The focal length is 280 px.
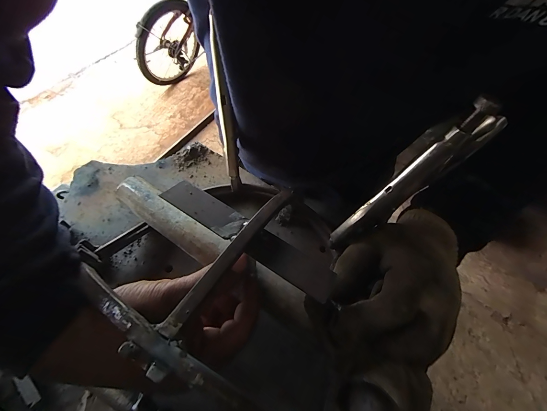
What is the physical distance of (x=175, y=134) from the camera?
1.488 m

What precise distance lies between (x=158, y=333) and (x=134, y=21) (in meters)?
1.666

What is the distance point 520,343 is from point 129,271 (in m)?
1.484

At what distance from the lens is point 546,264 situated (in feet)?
4.272

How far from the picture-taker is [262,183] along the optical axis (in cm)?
33.8

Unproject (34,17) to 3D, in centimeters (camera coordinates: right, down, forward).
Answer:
(-16.1, -12.6, 18.4)

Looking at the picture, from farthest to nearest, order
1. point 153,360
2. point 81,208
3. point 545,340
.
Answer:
point 545,340 → point 81,208 → point 153,360

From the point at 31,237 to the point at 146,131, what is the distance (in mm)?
1510

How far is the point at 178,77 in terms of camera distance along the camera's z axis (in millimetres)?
1779

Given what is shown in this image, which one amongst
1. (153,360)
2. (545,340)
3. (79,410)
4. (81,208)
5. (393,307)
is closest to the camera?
(153,360)

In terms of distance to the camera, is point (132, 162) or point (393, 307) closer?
point (393, 307)

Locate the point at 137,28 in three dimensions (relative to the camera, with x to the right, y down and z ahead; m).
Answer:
(-0.687, -0.899, 1.374)

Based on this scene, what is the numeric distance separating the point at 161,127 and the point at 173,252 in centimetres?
140.0

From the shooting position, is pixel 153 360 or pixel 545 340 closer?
pixel 153 360

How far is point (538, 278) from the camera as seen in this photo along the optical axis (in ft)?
4.146

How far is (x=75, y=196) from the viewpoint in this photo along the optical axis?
12.39 inches

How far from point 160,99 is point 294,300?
1779 millimetres

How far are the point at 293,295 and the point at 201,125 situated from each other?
4.615 feet

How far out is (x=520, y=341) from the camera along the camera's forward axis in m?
1.116

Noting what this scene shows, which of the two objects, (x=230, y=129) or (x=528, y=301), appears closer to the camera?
(x=230, y=129)

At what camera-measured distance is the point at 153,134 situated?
4.850ft

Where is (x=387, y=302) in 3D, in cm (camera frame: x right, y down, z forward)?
(7.6, 6.4, 18.6)

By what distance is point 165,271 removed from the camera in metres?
0.284
